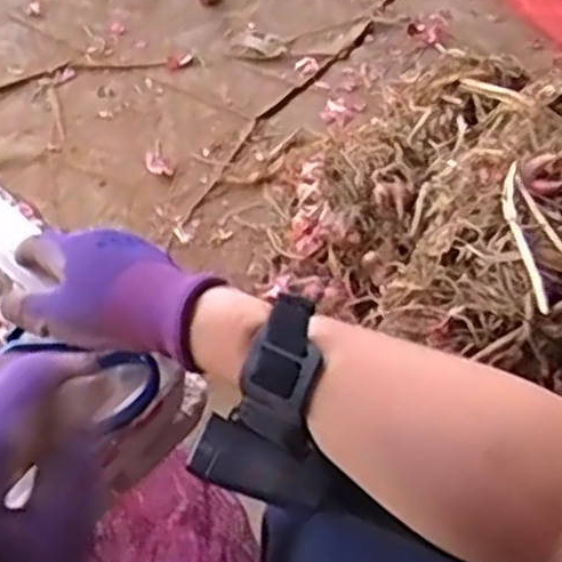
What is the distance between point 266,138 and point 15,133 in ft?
1.20

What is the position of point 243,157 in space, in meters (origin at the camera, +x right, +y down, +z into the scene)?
(-0.053, -0.178, 1.136)

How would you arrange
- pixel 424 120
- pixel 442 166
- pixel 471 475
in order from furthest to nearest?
pixel 424 120 → pixel 442 166 → pixel 471 475

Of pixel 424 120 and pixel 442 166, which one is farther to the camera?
pixel 424 120

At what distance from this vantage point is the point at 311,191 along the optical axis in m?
1.06

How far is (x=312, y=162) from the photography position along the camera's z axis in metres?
1.12

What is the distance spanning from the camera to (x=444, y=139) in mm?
1102

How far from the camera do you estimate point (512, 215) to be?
879 mm

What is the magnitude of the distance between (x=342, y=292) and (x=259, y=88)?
0.40m

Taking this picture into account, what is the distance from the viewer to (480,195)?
0.95 m

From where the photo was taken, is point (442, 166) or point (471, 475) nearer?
point (471, 475)

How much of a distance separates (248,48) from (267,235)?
15.66 inches

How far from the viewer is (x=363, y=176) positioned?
1.03 metres

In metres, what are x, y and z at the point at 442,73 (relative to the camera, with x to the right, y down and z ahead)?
(0.231, -0.299, 1.156)

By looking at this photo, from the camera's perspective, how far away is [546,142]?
2.978 ft

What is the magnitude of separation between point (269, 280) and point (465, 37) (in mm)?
684

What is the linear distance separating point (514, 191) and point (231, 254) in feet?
1.15

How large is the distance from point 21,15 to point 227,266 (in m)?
0.61

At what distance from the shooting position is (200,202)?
1.08 m

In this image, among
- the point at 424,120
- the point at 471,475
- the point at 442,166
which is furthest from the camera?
the point at 424,120

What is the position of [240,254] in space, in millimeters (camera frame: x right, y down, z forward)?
(-53, -37, 1040)

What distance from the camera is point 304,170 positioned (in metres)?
1.12
